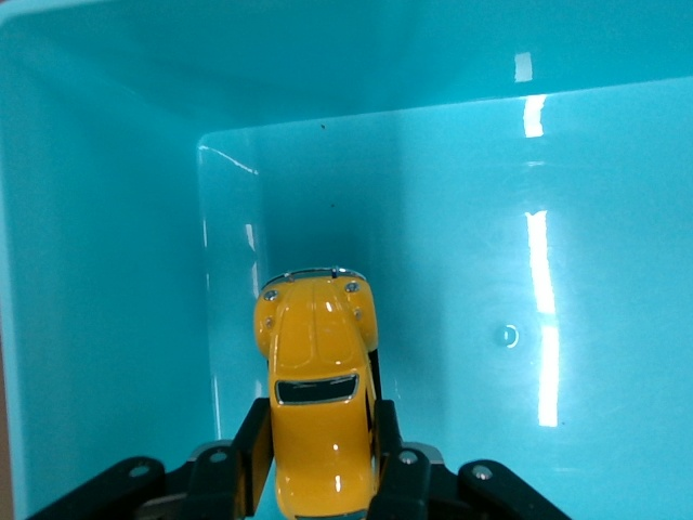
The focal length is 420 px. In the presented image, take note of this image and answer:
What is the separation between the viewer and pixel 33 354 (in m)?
0.131

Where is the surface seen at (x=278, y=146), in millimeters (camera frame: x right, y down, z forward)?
(-35, -58, 206)

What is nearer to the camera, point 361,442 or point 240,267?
point 361,442

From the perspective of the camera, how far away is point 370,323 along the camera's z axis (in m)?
0.161

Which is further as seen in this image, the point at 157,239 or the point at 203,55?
the point at 157,239

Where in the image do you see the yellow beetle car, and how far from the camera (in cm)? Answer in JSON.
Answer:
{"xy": [315, 402], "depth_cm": 14.3}

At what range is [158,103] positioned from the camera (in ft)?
0.568

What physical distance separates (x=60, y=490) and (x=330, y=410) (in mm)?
93

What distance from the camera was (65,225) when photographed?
0.144m

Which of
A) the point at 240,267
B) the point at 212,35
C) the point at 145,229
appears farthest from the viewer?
the point at 240,267

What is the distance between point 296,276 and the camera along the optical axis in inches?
7.23

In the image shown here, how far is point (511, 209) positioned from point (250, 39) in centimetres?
12.8

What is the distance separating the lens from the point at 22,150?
130 mm

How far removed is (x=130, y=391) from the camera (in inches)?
6.66

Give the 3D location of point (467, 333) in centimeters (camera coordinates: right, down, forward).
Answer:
(5.5, 3.2, 19.6)

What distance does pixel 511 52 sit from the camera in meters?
0.148

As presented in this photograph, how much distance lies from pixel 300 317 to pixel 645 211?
6.11 inches

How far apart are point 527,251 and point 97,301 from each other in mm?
179
